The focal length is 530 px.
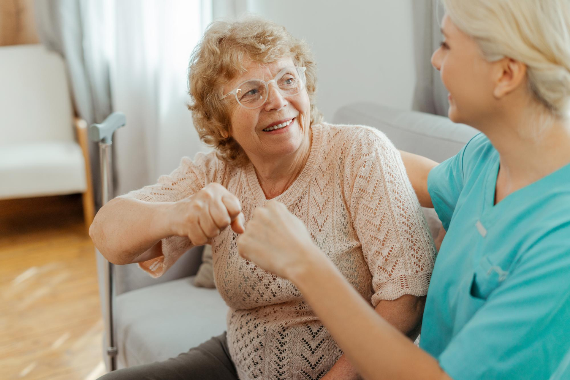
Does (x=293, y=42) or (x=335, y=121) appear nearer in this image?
(x=293, y=42)

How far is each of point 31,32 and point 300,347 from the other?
391 cm

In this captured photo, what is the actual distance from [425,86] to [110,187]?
1.16m

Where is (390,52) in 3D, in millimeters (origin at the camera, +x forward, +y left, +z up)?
(2162, -432, 561)

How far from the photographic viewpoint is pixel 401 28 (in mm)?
2080

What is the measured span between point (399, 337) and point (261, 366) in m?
0.63

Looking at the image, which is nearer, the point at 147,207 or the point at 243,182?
the point at 147,207

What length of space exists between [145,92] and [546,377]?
2823 millimetres

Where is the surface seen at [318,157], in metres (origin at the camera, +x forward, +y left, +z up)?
(1.30, -0.08, 0.08)

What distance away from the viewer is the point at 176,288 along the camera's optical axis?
2.07 m

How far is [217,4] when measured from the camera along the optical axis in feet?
9.27

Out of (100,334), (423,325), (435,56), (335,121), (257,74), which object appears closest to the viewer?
(435,56)

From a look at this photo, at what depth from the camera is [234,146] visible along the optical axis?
1.40 meters

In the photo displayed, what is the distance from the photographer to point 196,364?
142 centimetres

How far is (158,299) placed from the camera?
1.97 metres

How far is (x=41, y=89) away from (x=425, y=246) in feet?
11.4

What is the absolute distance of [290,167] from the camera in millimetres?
1330

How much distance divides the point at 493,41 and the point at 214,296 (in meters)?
1.49

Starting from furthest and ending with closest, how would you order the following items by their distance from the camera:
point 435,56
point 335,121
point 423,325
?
point 335,121, point 423,325, point 435,56

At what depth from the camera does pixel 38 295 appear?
9.68 feet

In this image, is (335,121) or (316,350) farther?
(335,121)

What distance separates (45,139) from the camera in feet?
12.4

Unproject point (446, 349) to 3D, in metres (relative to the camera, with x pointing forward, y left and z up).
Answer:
(0.76, -0.23, -0.23)
